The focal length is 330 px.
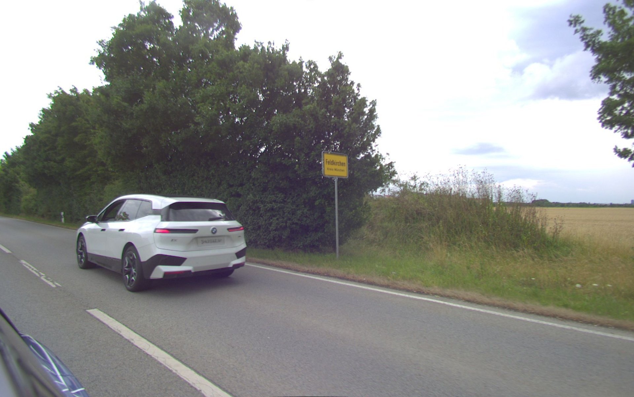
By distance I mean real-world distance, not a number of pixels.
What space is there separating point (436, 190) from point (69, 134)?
23.1 metres

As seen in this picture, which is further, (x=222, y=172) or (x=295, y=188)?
(x=222, y=172)

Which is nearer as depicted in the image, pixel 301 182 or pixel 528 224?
pixel 301 182

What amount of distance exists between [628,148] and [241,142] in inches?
413

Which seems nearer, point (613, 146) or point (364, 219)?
point (613, 146)

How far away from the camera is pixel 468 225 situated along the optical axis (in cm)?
1277

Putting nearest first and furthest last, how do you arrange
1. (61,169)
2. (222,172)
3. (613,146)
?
(613,146), (222,172), (61,169)

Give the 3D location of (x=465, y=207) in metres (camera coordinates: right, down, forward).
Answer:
(5.90, 0.38, 12.70)

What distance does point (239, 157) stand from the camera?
11764 mm

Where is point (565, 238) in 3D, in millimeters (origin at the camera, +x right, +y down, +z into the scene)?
(10809, 1694, 14052)

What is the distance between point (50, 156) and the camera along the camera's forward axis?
74.2ft

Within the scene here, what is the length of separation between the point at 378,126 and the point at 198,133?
6.39 metres

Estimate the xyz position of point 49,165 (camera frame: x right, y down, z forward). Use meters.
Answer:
(-19.03, -2.21, 23.84)

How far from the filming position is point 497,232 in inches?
482

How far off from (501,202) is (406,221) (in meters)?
3.78

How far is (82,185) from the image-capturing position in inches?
917

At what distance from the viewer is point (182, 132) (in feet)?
40.0

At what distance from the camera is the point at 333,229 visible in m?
10.4

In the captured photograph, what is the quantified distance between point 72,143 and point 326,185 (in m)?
20.8

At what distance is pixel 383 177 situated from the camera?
10.3 metres

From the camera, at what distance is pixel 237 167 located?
11685 mm

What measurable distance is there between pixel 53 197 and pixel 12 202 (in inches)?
983

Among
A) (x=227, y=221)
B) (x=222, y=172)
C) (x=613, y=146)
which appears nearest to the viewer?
(x=227, y=221)
